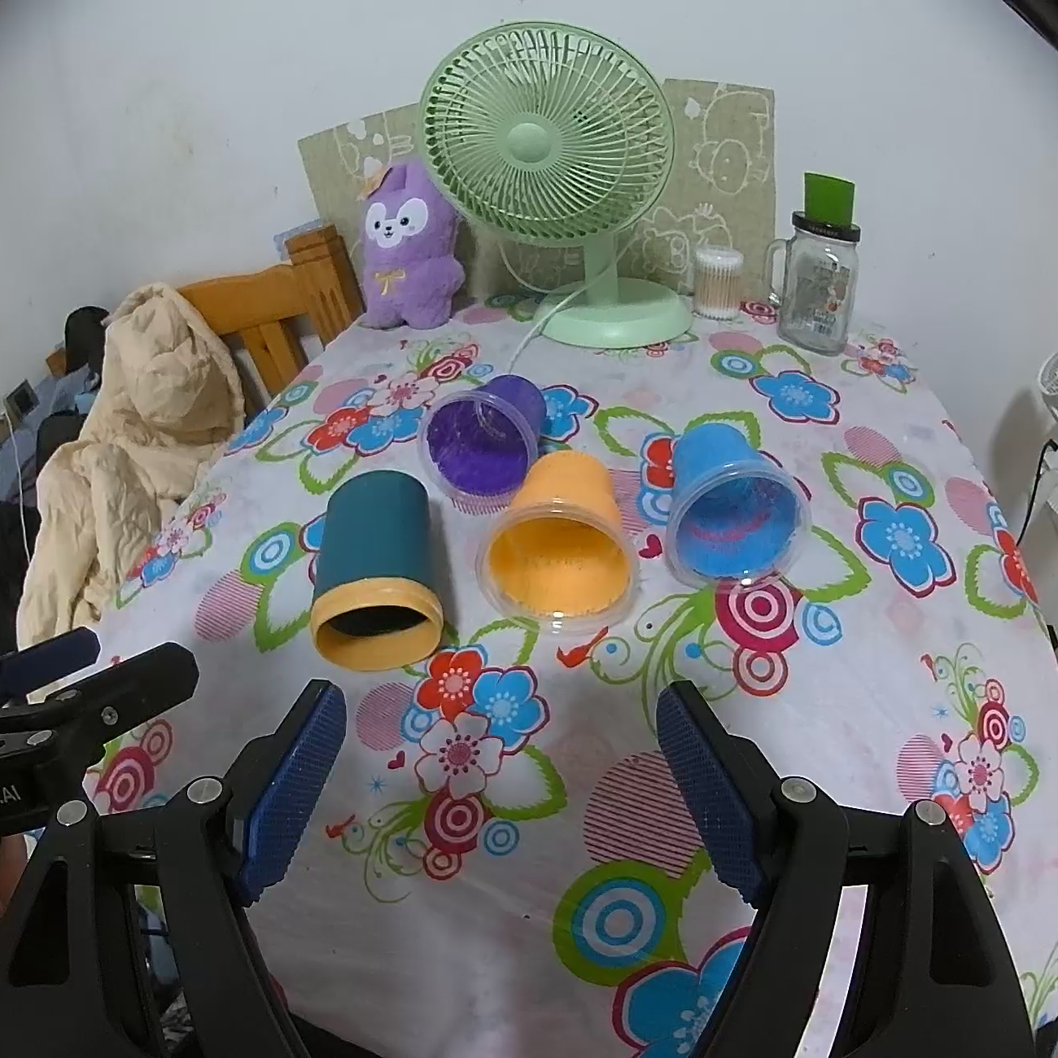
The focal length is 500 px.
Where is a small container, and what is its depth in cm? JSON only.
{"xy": [736, 523], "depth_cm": 27.6}
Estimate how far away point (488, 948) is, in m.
0.159
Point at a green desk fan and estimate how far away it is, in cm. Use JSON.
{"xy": [546, 130], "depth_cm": 27.3}
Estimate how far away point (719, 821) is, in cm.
7.6
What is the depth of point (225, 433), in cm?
77.0
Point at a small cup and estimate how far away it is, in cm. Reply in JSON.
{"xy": [361, 563], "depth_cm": 23.3}
